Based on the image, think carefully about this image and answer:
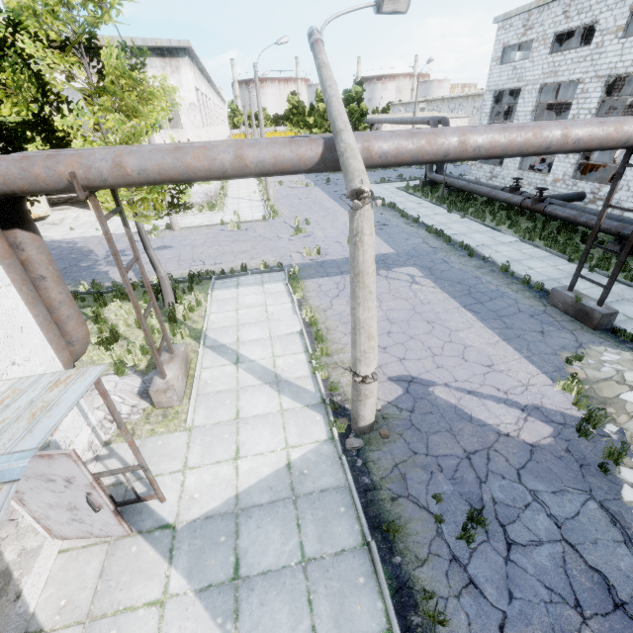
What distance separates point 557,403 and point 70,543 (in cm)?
979

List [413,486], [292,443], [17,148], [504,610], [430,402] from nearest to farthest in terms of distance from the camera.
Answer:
[504,610] → [413,486] → [292,443] → [430,402] → [17,148]

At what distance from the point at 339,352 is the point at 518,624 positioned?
6052 mm

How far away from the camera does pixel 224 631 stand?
417 centimetres

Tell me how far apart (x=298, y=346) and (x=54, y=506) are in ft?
19.8

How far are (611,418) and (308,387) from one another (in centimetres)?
630

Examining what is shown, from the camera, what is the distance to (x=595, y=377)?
765cm

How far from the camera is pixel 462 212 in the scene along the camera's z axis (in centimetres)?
1952

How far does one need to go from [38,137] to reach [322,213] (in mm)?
16056

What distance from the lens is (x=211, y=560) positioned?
4.86 m

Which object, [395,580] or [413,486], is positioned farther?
[413,486]

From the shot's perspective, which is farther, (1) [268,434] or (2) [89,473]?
(1) [268,434]

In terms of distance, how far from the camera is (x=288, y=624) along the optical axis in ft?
13.8

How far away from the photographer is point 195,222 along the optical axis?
21.7 m

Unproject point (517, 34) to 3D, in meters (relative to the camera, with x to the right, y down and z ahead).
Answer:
(13.83, -19.41, 21.75)

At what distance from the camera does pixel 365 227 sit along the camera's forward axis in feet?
16.1

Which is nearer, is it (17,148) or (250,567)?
(250,567)

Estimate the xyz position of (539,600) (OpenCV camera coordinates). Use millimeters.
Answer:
(3028, 3860, 4297)

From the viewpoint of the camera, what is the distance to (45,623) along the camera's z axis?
4.31 metres

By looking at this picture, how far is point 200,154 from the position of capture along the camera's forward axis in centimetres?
514

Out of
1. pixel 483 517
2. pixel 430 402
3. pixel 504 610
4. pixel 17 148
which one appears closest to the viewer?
pixel 504 610

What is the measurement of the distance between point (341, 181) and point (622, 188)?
72.7 feet

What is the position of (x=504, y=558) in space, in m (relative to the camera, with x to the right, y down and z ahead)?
(2.81, 3.61, 4.72)
